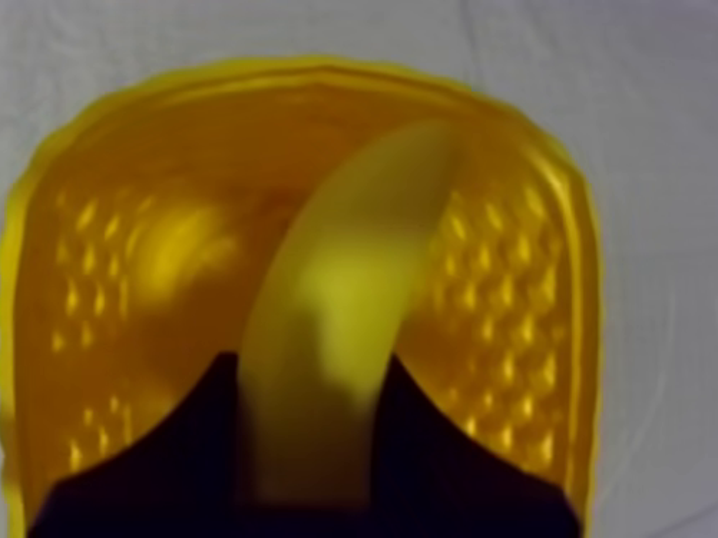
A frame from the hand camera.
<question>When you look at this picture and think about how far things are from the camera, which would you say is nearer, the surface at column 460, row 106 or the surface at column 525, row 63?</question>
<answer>the surface at column 460, row 106</answer>
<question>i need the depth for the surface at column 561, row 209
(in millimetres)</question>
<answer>around 178 millimetres</answer>
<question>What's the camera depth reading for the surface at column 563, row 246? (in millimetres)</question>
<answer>around 182 millimetres</answer>
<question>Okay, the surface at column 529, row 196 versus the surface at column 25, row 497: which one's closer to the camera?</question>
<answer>the surface at column 25, row 497</answer>
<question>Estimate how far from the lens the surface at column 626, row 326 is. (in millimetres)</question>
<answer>around 291 millimetres</answer>
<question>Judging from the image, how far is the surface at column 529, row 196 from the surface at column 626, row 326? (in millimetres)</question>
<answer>around 153 millimetres</answer>
